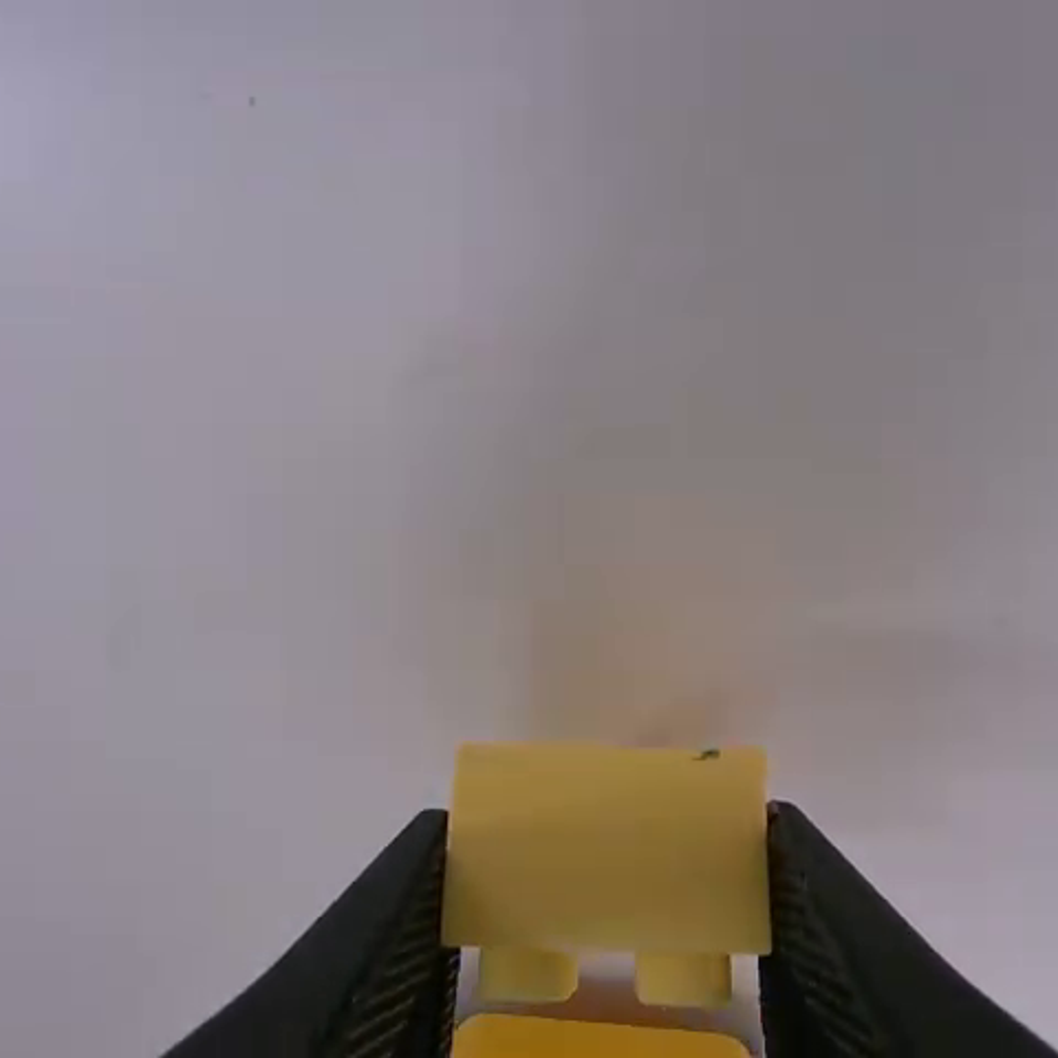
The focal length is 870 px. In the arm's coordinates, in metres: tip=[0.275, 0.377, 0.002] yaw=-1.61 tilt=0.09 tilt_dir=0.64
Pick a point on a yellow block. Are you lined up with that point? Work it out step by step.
Yellow block: at (609, 854)
Spot straight below the gripper: (608, 856)
Offset right in the picture ≈ 0.001 m
Offset up in the picture ≈ 0.006 m
Picture right, in the arm's axes = (cos(yaw), sin(yaw)) = (cos(-1.61), sin(-1.61)) = (-0.039, -0.999)
Picture up, in the arm's axes = (-sin(yaw), cos(yaw)) = (0.999, -0.039)
Move = offset right × picture right + offset up × picture up = 0.001 × (-0.039, -0.999) + 0.006 × (0.999, -0.039) = (0.006, -0.001) m
Target = tip + move = (0.275, 0.377) + (0.006, -0.001) = (0.281, 0.376) m
Length of the move = √(0.006² + (-0.001)²) = 0.006 m
Lined up (within 0.02 m)? 0.006 < 0.02, so yes
